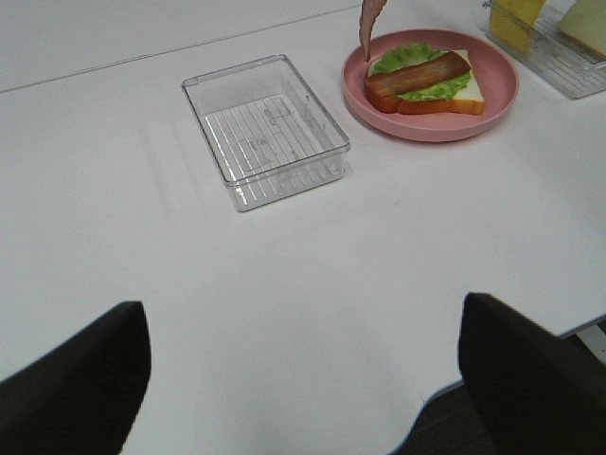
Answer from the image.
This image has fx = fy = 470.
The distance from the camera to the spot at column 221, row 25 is 73.2 cm.
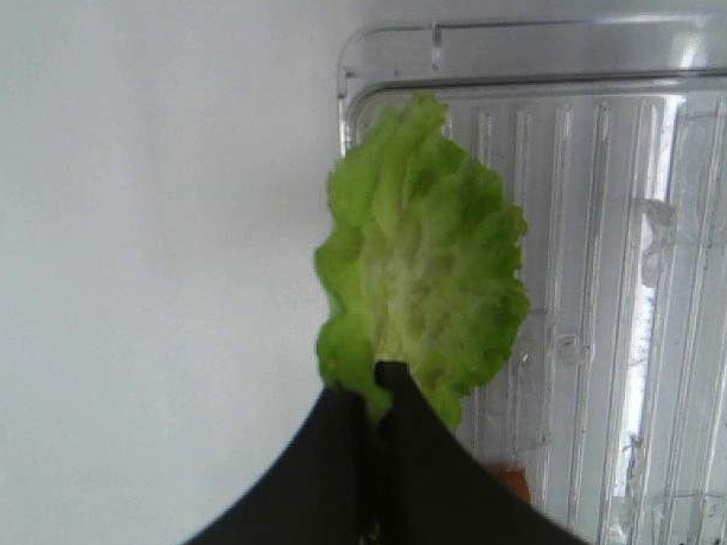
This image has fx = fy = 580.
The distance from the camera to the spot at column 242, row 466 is 20.6 cm.
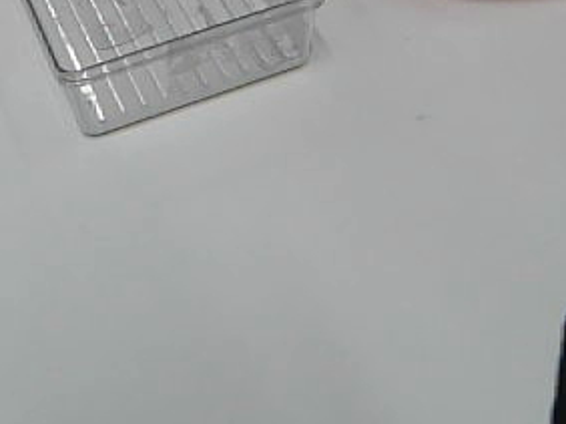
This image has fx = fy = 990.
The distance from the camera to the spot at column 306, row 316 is 41.4 cm.
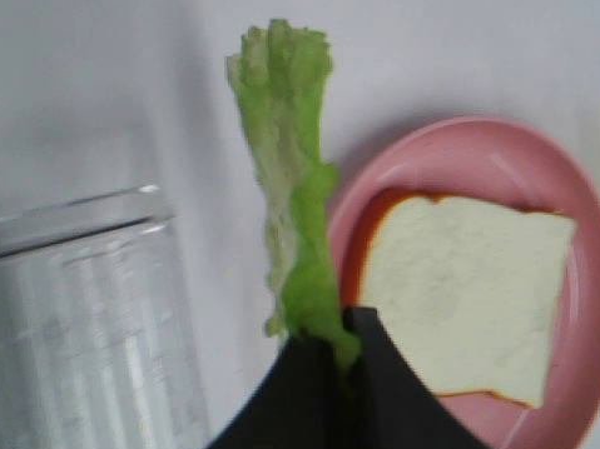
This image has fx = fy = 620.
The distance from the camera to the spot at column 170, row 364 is 28.3 cm.
